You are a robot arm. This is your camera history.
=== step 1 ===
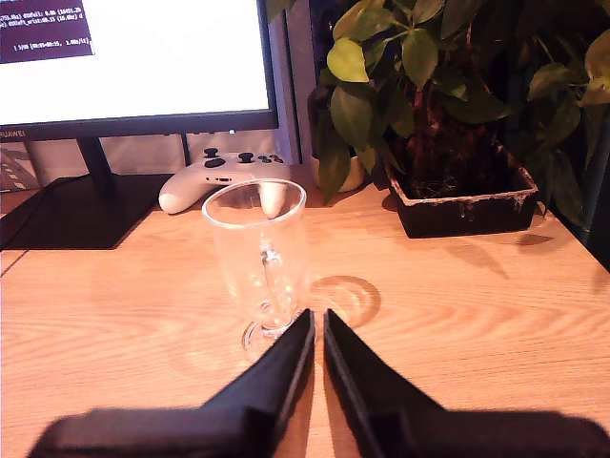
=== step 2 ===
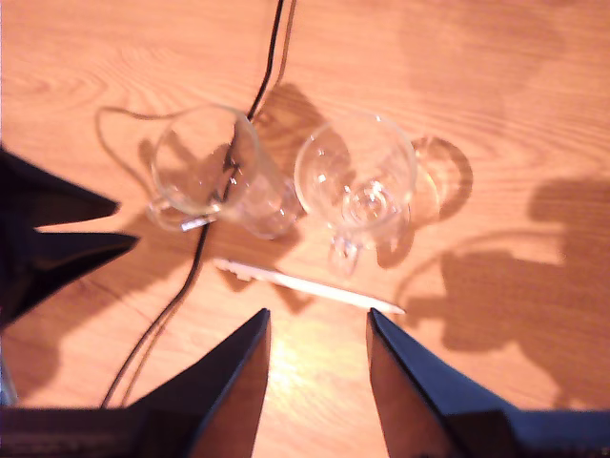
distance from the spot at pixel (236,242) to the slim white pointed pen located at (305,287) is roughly 6.9 centimeters
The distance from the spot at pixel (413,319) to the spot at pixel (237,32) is 28.5 centimeters.
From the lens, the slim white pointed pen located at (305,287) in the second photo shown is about 32.7 centimeters away.
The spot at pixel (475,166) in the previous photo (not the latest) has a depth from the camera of 45.9 centimeters.
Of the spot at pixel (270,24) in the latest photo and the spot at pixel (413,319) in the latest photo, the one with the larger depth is the spot at pixel (270,24) in the latest photo.
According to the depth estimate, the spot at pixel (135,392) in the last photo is 34.4 centimeters from the camera.
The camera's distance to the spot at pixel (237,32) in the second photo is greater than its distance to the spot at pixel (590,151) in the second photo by 7.9 centimeters.
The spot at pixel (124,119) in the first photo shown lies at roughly 42.4 centimeters from the camera.
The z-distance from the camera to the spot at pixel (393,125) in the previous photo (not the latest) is 40.4 centimeters.
